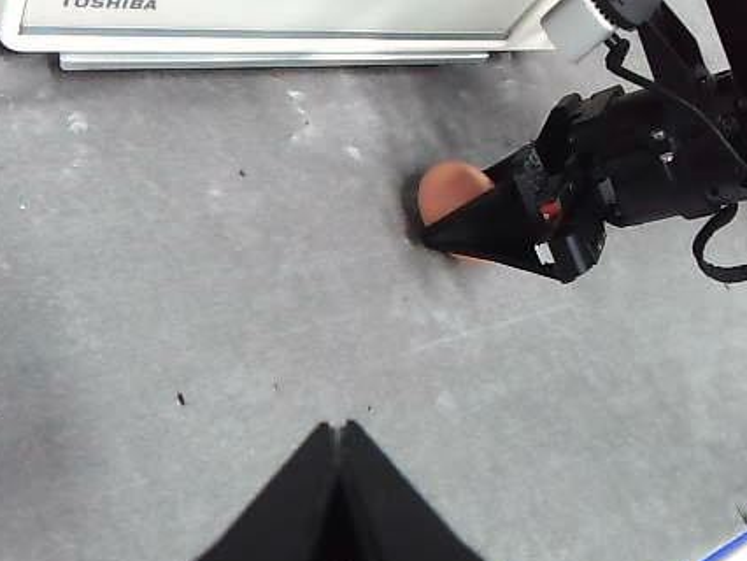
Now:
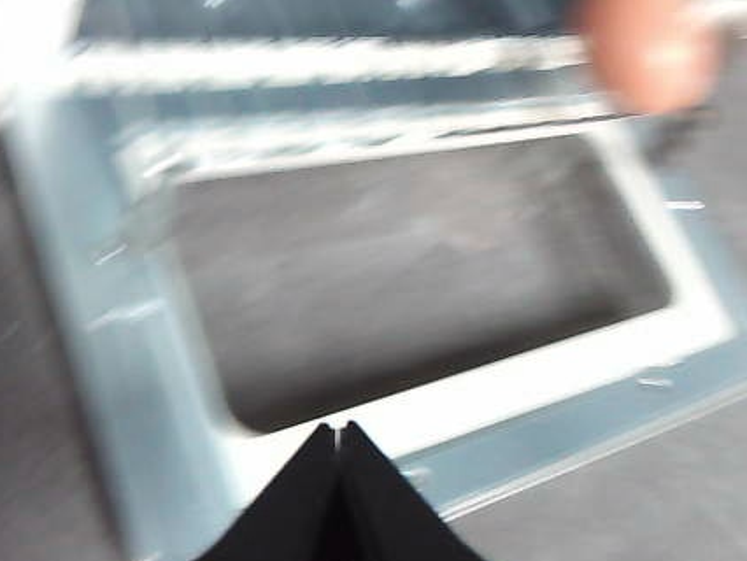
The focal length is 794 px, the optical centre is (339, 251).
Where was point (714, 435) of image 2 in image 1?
[596, 322]
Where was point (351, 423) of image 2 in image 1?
on the gripper
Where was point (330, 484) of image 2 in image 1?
on the gripper
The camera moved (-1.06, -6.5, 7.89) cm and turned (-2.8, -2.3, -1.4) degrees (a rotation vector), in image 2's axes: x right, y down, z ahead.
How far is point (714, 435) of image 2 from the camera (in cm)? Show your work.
Same point in image 1: (596, 322)
Lens distortion: small
With the camera's turn undone = (596, 322) rotated by (2.8, 2.3, 1.4) degrees = (629, 290)
Parallax in y = 290 - 435 = -145 px
Pixels from centre = 290 - 251 = 39 px
Depth = (focal length * move down - pixels from centre * move ahead) / parallax = (794 * (-6.5) - 39 * 7.89) / (-145) = (-5161 - 307.71) / (-145) = -5468.71 / (-145) = 37.7 cm
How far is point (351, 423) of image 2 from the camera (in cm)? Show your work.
Same point in image 1: it moves with the camera, so can't triangulate
Estimated depth ~ 12.1 cm
